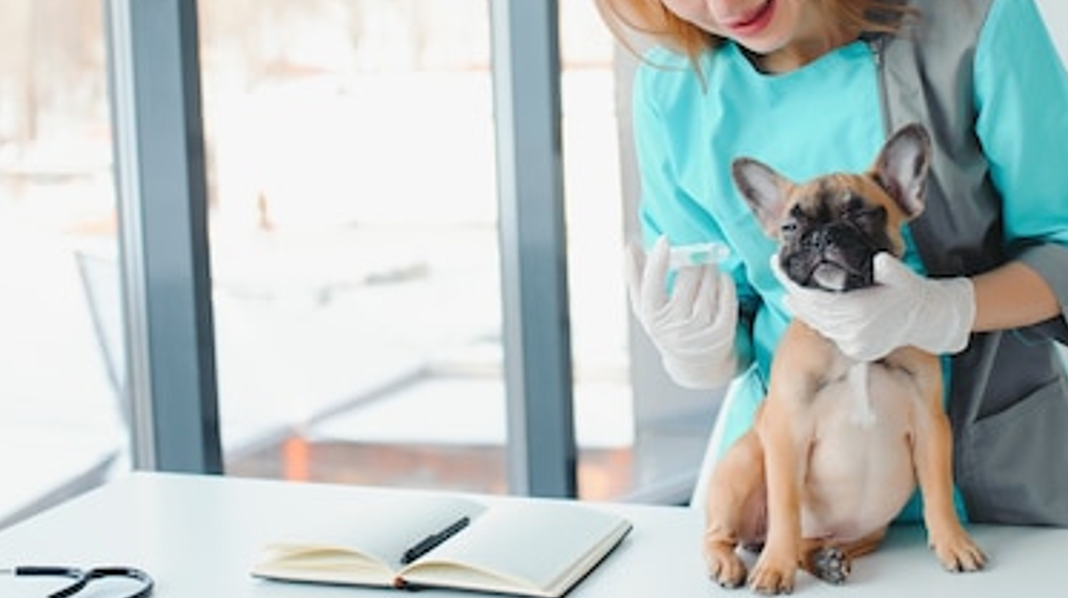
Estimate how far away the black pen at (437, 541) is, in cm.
174.4
